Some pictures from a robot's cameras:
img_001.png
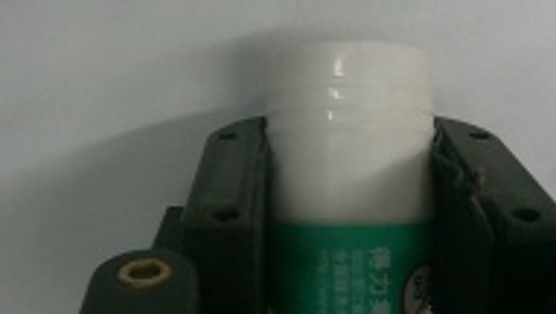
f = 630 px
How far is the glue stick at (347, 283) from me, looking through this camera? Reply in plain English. The glue stick at (347, 283) sits 7.4 cm from the camera.
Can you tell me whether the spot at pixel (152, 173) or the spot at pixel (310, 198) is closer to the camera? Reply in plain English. Comparing the spot at pixel (152, 173) and the spot at pixel (310, 198), the smaller distance from the camera belongs to the spot at pixel (310, 198).
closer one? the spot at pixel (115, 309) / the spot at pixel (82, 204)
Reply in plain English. Comparing the spot at pixel (115, 309) with the spot at pixel (82, 204), the nearer to the camera is the spot at pixel (115, 309).
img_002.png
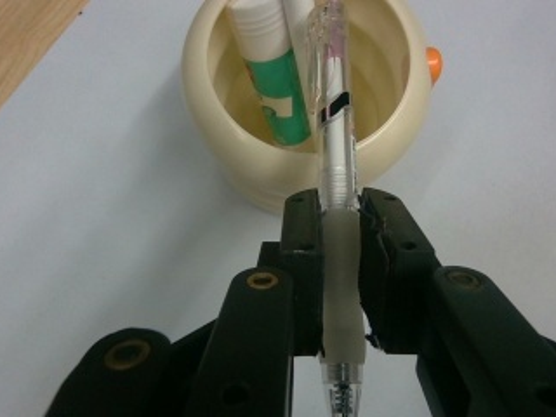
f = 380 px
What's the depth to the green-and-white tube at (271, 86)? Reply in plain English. From the lens, the green-and-white tube at (271, 86) is about 17.5 cm away.
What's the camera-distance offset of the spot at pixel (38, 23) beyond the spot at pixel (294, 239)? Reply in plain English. The additional distance from the camera to the spot at pixel (38, 23), beyond the spot at pixel (294, 239), is 19.0 cm.
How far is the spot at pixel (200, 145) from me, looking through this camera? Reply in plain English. The distance between the lens and the spot at pixel (200, 145) is 23.9 cm.
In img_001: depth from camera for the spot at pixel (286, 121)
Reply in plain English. The distance from the camera to the spot at pixel (286, 121) is 7.9 cm.
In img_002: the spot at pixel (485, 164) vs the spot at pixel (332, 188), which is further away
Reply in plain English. Comparing how far the spot at pixel (485, 164) and the spot at pixel (332, 188) are from the camera, the farther is the spot at pixel (485, 164).
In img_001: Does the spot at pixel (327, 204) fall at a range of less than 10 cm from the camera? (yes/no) Yes
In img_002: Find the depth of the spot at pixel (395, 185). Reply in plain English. The camera is separated from the spot at pixel (395, 185) by 23.5 cm.
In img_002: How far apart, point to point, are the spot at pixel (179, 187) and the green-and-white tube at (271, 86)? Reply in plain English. Measured in 3D, the distance from the spot at pixel (179, 187) to the green-and-white tube at (271, 86) is 9.4 cm.
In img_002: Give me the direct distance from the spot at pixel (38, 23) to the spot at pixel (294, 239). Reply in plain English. The distance of the spot at pixel (38, 23) from the spot at pixel (294, 239) is about 29.0 cm.
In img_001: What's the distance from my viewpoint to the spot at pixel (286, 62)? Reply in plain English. The spot at pixel (286, 62) has a depth from the camera of 7.9 cm.
